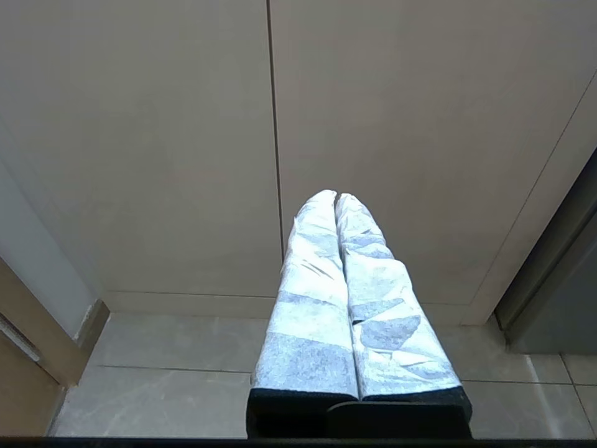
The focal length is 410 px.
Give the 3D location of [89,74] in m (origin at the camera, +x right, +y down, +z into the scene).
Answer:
(-0.302, -0.215, 0.587)

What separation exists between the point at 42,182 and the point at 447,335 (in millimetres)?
983

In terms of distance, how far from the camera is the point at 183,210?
0.80 meters

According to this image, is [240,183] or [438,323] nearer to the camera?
[240,183]

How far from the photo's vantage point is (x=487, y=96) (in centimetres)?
59.8

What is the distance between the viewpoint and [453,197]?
2.452ft

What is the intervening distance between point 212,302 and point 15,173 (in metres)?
0.52

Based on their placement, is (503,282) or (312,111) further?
(503,282)

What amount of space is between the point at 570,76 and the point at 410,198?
0.30 meters

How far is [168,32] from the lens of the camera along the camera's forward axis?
21.29 inches

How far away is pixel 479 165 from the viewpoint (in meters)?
0.69

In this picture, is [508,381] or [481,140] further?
[508,381]

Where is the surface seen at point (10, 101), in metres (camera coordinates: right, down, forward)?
(-0.441, -0.187, 0.620)

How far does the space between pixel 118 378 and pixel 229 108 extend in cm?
71.3

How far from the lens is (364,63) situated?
56.8 cm

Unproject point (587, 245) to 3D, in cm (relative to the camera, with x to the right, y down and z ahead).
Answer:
(51.6, 3.8, 72.2)

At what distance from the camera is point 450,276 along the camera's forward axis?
0.93 meters

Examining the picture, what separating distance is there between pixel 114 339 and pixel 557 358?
1.12 m

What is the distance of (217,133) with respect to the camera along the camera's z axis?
66.1cm

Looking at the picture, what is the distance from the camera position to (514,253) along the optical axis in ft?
2.82

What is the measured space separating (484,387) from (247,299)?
612 mm
